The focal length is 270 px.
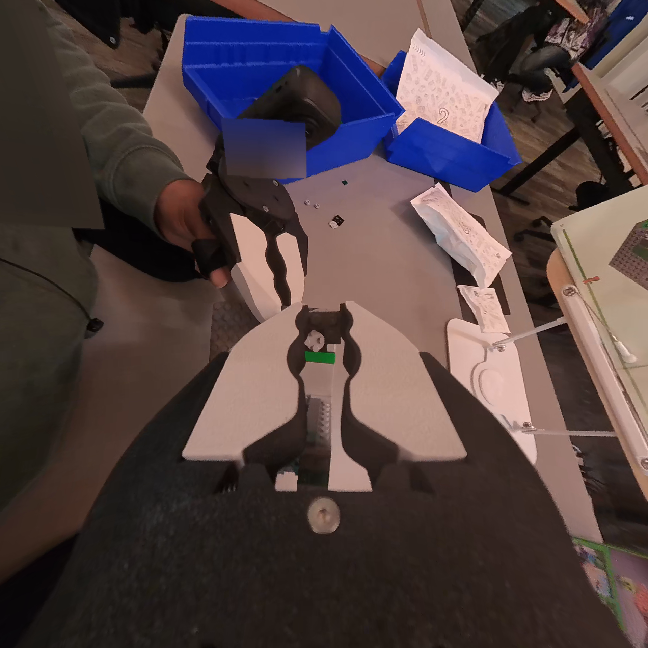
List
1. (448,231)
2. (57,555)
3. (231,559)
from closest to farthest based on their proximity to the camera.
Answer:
1. (231,559)
2. (57,555)
3. (448,231)

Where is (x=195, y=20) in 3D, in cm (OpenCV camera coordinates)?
(-17.2, -40.5, 36.3)

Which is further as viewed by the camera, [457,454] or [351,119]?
[351,119]

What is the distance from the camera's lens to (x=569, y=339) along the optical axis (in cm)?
186.4

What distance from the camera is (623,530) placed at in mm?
1416

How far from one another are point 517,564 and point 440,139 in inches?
26.07

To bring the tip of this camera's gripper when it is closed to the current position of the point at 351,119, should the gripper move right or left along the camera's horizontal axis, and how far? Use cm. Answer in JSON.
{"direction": "right", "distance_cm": 5.6}

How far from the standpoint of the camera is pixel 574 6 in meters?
2.146

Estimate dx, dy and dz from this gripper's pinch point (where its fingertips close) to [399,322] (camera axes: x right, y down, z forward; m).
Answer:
(0.122, 0.005, 0.296)

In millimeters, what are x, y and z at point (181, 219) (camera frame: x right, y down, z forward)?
(-129, -95, 246)

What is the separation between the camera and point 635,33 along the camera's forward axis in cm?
332.4

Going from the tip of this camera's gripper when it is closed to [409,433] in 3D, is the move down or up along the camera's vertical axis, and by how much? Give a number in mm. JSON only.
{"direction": "down", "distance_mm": 36}

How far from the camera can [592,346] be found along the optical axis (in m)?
0.306

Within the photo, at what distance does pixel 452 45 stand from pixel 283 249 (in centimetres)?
108.2

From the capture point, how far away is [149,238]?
1.080ft

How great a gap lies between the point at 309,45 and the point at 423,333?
0.551 m

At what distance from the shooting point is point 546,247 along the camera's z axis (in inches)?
85.81

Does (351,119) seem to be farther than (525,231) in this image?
No

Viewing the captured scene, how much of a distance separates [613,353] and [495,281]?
0.302 meters

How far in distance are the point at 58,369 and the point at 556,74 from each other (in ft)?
15.962

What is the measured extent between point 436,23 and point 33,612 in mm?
1433

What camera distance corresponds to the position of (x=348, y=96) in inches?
20.94

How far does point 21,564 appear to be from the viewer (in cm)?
21.1

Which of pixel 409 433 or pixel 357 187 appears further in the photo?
pixel 357 187

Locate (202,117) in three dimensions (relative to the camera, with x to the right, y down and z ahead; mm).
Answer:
(-196, -333, 440)

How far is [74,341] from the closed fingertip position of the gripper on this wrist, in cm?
24.1

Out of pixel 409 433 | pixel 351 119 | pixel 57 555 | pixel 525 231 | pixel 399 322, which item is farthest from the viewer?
pixel 525 231
